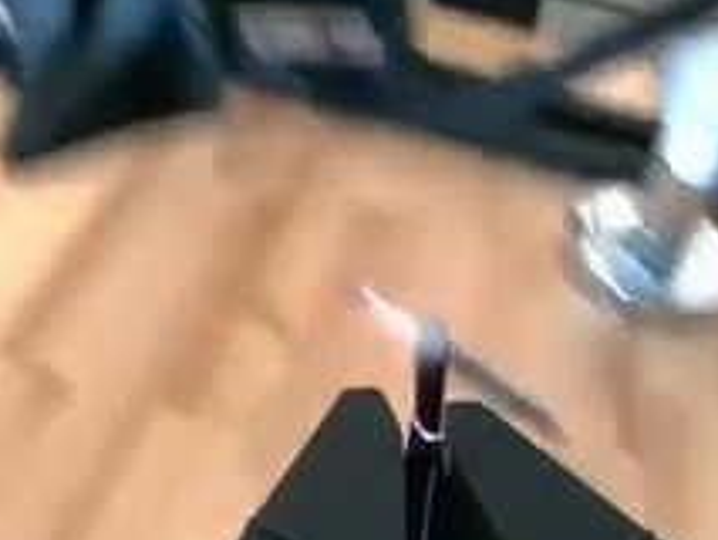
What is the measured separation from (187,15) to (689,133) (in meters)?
0.315

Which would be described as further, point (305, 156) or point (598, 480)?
point (305, 156)

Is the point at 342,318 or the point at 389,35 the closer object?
the point at 389,35

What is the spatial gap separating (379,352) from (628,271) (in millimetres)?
155

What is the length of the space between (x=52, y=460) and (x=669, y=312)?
33.6 centimetres

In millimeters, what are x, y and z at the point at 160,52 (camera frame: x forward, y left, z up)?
(337, 62, 68)

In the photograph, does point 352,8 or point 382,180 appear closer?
point 352,8

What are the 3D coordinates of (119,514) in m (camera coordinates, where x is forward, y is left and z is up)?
(0.452, 0.100, -0.101)

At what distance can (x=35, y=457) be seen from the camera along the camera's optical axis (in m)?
0.466

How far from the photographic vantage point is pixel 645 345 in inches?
23.10

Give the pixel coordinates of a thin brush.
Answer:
(423, 389)

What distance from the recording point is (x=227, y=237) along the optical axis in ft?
1.966

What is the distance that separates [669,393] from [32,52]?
1.223ft

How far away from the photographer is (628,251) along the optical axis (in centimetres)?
61.3

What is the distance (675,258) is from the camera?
60.4 cm

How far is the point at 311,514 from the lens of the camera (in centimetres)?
7.9

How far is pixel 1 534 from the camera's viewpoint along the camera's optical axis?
17.11 inches

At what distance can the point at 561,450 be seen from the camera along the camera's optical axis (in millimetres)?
519
